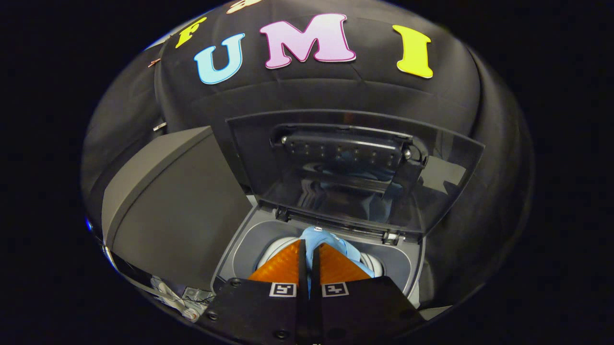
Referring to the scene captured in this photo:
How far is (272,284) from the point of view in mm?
64

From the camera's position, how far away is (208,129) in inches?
8.22

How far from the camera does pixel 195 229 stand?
0.198 metres

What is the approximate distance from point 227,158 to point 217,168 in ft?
2.365

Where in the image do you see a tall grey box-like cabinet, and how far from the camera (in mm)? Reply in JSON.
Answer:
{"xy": [182, 216], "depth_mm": 175}

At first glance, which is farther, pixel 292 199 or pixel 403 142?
pixel 292 199

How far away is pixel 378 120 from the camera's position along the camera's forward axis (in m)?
0.140

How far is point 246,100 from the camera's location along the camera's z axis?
595mm

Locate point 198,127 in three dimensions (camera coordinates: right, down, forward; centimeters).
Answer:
(-67.4, -35.8, 72.0)

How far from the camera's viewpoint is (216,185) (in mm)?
246

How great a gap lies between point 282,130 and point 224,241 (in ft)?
0.863

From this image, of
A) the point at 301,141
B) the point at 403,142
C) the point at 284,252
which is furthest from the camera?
the point at 301,141

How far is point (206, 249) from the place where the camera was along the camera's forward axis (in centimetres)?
21.4

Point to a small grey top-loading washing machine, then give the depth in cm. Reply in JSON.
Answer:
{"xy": [407, 268], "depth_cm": 19.8}

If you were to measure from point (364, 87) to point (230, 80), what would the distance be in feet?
1.923

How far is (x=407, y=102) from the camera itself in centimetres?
46.4

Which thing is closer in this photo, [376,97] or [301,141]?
[301,141]

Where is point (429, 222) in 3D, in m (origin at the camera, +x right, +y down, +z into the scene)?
(0.202, 0.085, 0.203)

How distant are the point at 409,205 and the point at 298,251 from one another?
0.182 metres
